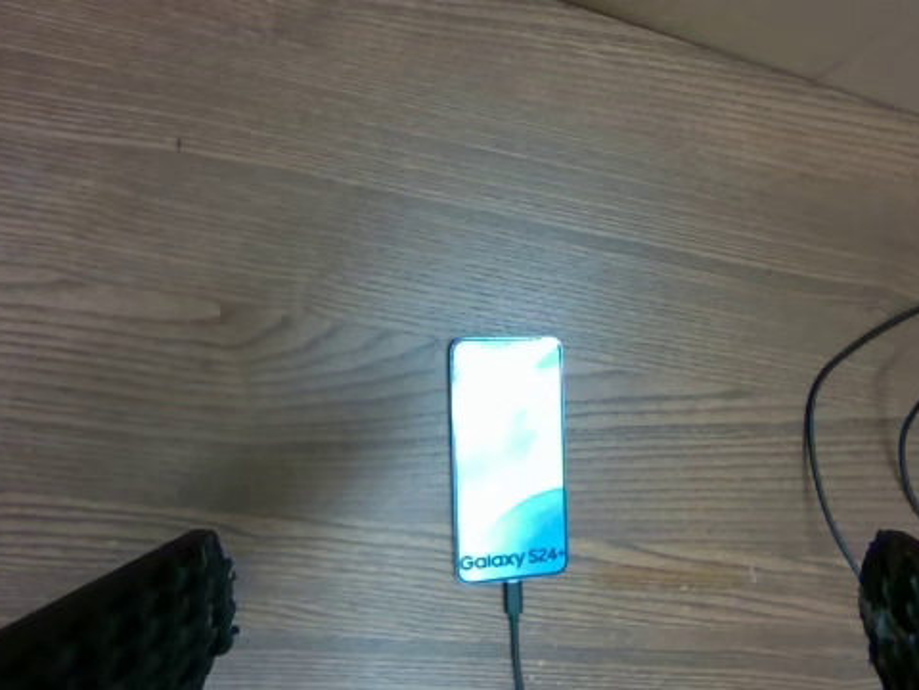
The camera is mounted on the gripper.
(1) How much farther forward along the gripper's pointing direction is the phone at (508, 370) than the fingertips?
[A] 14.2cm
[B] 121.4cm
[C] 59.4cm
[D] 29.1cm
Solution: D
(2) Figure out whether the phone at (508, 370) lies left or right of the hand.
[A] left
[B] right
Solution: A
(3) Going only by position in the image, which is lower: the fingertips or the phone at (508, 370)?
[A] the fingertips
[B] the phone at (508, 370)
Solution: A
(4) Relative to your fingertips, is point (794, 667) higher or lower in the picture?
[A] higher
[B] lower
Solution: B
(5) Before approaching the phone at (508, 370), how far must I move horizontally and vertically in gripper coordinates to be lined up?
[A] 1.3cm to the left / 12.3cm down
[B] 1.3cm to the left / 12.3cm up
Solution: A
